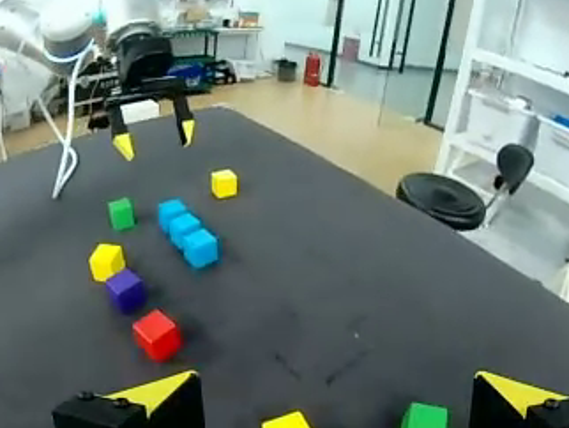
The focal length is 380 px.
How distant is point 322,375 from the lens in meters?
0.302

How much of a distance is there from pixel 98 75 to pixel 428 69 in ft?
11.114

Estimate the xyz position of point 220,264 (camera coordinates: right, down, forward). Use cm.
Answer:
(-7.6, 5.7, 43.0)

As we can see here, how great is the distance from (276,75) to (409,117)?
210.9 cm

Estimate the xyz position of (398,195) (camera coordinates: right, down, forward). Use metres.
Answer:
(0.375, -0.065, 1.200)

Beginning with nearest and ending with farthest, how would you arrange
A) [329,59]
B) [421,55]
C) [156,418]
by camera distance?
[156,418] < [421,55] < [329,59]

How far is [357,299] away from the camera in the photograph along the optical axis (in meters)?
0.386

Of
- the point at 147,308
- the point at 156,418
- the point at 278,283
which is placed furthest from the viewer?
the point at 278,283

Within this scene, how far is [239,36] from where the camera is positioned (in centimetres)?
476.1

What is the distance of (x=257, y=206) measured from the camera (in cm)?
54.9

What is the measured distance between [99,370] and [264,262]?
223 millimetres

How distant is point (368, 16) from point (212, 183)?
424.3cm

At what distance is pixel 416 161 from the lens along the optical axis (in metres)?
2.774

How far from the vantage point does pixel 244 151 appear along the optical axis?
728 mm

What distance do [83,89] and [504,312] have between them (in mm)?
4026

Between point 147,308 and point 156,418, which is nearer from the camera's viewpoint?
point 156,418

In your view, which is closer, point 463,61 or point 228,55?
point 463,61

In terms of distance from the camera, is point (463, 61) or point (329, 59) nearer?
point (463, 61)

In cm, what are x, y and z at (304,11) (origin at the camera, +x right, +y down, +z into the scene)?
(17.5, -286.3, 473.7)

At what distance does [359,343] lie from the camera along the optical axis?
13.12 inches

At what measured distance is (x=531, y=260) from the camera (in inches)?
55.94

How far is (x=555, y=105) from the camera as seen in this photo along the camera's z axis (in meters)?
1.454

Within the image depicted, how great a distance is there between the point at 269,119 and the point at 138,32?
2993mm
